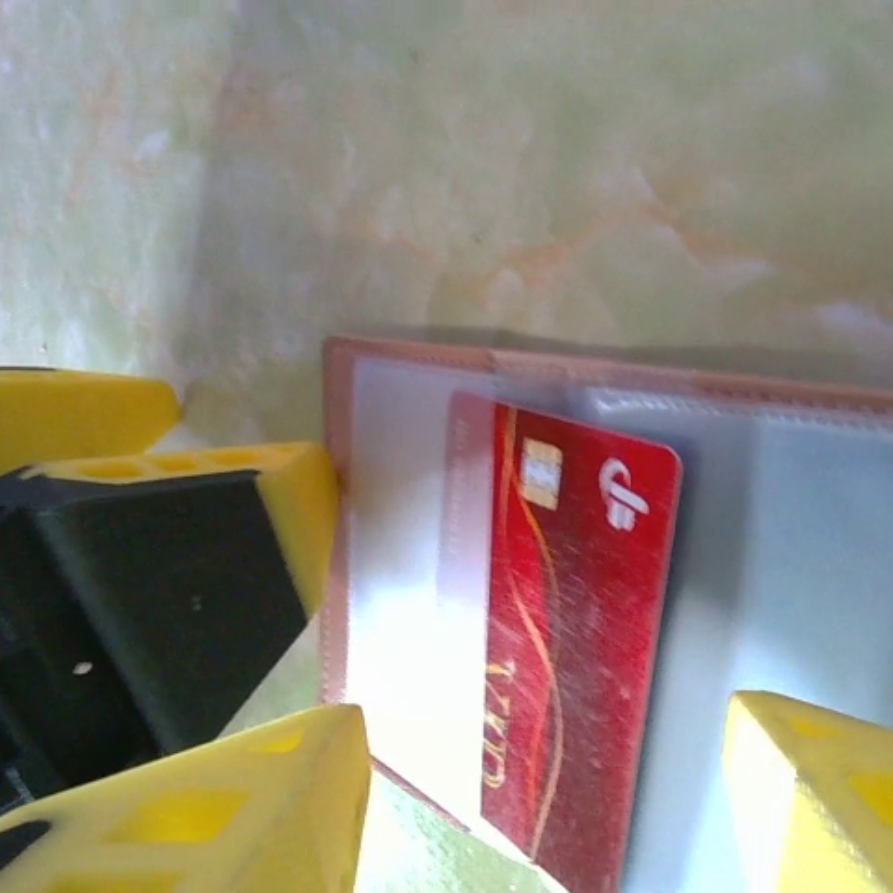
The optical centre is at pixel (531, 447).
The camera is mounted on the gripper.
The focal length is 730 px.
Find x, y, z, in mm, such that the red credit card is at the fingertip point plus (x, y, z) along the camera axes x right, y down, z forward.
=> (8, -28, 35)
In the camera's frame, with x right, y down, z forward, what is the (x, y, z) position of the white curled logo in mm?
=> (16, 9, 124)
